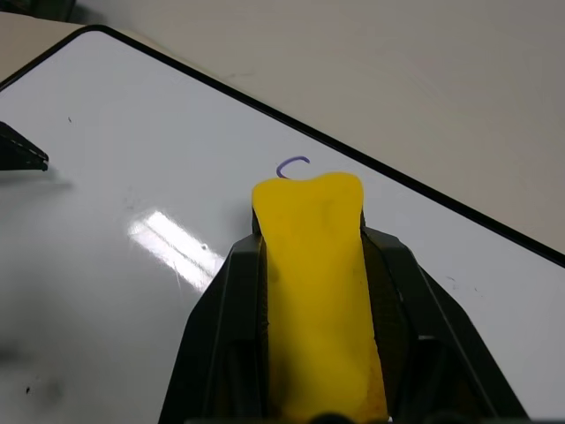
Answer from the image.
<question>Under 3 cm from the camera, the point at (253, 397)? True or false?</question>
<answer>False</answer>
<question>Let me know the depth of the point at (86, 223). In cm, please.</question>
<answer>The point at (86, 223) sits about 13 cm away.</answer>
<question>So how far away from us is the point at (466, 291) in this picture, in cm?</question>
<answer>The depth is 11 cm.</answer>
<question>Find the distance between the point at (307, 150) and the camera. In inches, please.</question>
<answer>Somewhere near 5 in.</answer>
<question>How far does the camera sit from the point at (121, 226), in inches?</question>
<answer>Close to 5 in.</answer>
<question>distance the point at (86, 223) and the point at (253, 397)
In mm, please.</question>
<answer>98 mm</answer>
